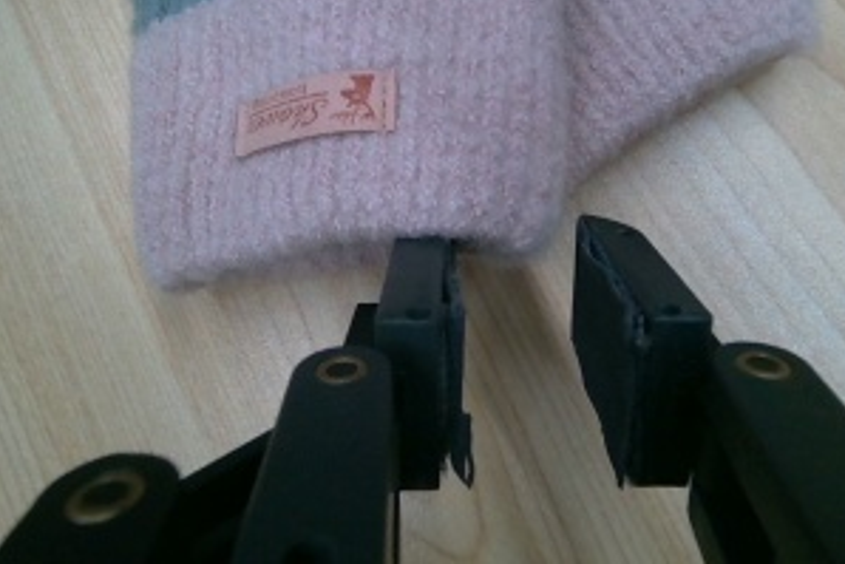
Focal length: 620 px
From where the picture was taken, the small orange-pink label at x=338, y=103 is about 4.3 in away.
